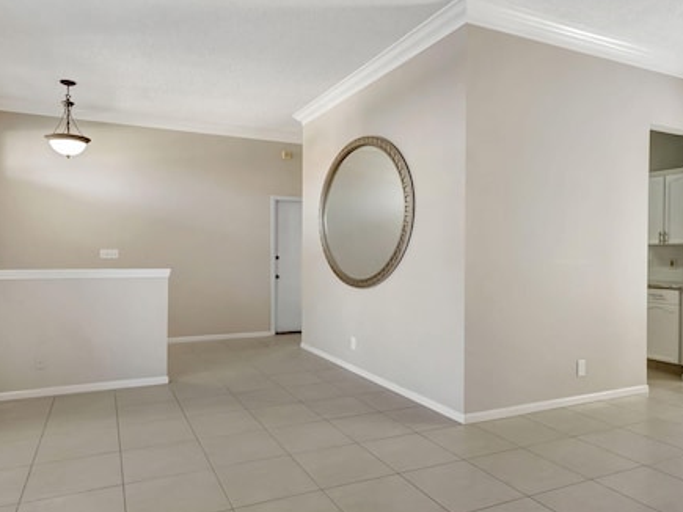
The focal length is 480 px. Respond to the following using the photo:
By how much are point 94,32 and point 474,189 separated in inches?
126

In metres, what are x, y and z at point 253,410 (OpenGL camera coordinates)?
(-0.68, -1.19, -3.64)

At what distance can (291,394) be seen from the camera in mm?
4043

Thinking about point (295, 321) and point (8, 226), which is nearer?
point (8, 226)

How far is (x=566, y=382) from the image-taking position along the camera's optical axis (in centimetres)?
384

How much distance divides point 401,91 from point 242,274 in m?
3.68

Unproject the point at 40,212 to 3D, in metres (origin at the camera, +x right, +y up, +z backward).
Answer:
(-3.69, 0.53, -5.64)

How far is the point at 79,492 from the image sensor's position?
2.35 m

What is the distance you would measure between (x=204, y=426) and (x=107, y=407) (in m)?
0.96

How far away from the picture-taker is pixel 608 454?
117 inches

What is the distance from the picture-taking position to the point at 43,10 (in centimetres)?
337

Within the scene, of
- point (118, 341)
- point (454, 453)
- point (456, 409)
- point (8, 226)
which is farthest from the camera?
point (8, 226)

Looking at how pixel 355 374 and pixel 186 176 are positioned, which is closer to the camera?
pixel 355 374

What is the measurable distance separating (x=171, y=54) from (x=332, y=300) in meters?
2.89

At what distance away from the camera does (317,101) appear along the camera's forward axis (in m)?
5.43

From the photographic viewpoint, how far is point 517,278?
11.9 ft

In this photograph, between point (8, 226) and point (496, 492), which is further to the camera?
point (8, 226)

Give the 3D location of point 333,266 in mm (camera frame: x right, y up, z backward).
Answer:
(-95, -111, -5147)

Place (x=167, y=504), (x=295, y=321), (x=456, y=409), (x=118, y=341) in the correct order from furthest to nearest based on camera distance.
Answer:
(x=295, y=321) > (x=118, y=341) > (x=456, y=409) > (x=167, y=504)

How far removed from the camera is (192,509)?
2.21 metres

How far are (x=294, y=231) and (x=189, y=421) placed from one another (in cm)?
417

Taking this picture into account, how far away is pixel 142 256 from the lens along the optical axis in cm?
617

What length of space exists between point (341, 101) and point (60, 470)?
4117 millimetres
